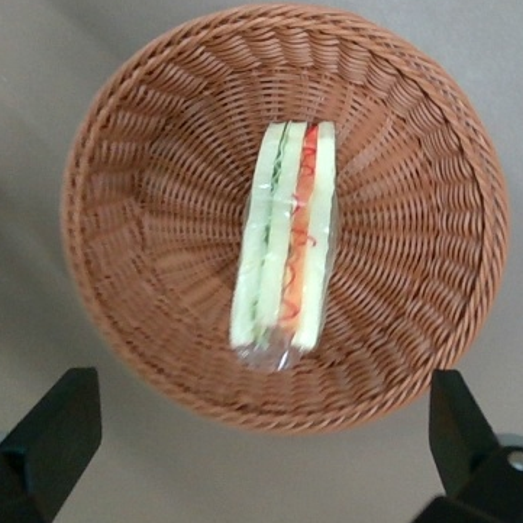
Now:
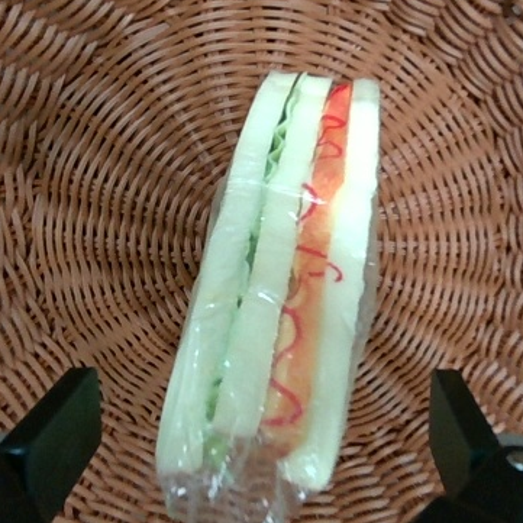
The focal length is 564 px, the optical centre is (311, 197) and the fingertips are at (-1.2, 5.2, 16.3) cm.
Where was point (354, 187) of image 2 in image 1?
[320, 192]
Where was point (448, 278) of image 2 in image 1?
[400, 232]
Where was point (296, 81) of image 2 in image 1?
[285, 129]
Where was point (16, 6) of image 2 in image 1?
[121, 112]
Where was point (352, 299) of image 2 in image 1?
[321, 255]
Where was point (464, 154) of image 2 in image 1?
[398, 153]
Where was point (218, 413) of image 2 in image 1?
[257, 316]
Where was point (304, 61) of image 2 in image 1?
[290, 111]
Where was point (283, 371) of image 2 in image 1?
[287, 294]
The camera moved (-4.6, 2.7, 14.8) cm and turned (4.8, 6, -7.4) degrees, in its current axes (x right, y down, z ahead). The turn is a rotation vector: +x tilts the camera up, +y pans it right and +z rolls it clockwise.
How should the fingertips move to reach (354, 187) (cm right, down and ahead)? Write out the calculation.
Same point in image 1: (320, 192)
Lens distortion: small
Corrected for the turn = (320, 192) rotated by (-4.8, -6, 7.4) degrees = (258, 237)
Shift in x = 258 − 354 = -96 px
Pixels from centre = 258 − 311 = -53 px
Depth = (focal length × move right − pixels from centre × move ahead) / shift = (564 × (-4.6) − (-53) × 14.8) / (-96) = (-2594.4 − (-784.4)) / (-96) = -1810 / (-96) = 18.9 cm
Right of the camera = (x − centre x) × depth / focal length = (354 − 311) × 18.9 / 564 = 1.4 cm
Down from the camera = (y − centre y) × depth / focal length = (187 − 197) × 18.9 / 564 = -0.3 cm
From the fingertips = (right, down, depth) − fingertips = (1.4, -0.3, 18.9) − (-1.2, 5.2, 16.3) = (2.6, -5.5, 2.6) cm
Between the fingers? no
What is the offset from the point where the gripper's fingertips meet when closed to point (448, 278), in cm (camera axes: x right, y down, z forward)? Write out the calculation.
Same point in image 1: (400, 232)
Lens distortion: small
Corrected for the turn = (400, 232) rotated by (-4.8, -6, 7.4) degrees = (333, 286)
Shift in x = 333 − 448 = -115 px
Pixels from centre = 333 − 311 = 22 px
Depth = (focal length × move right − pixels from centre × move ahead) / shift = (564 × (-4.6) − 22 × 14.8) / (-115) = (-2594.4 − 325.6) / (-115) = -2920 / (-115) = 25.4 cm
Right of the camera = (x − centre x) × depth / focal length = (448 − 311) × 25.4 / 564 = 6.2 cm
Down from the camera = (y − centre y) × depth / focal length = (278 − 197) × 25.4 / 564 = 3.6 cm
From the fingertips = (right, down, depth) − fingertips = (6.2, 3.6, 25.4) − (-1.2, 5.2, 16.3) = (7.4, -1.6, 9.1) cm
Between the fingers? no
